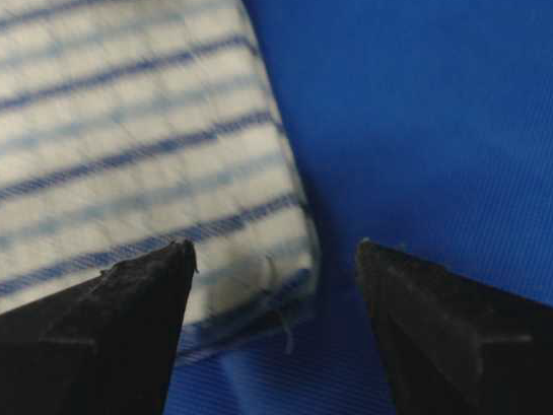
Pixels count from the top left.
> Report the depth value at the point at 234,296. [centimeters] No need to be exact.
18 centimeters
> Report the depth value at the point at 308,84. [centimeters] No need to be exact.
20 centimeters
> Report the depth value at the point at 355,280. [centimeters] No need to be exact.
18 centimeters
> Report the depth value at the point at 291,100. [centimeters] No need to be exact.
20 centimeters
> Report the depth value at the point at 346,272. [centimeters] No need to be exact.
19 centimeters
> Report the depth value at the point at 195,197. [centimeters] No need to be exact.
19 centimeters
